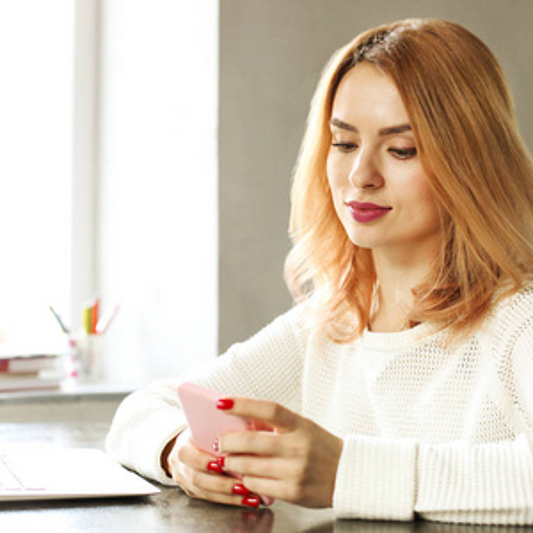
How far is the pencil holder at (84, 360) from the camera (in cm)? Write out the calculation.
Opposite edges: (84, 333), (83, 381)
Real size ≈ 8.5 cm
Size in pixels = √((84 - 83)² + (381 - 333)²) = 48 px
Focal length ≈ 1570 px
Distance from the camera = focal length × real size / size in pixels = 1570 × 8.5 / 48 = 278.0 cm
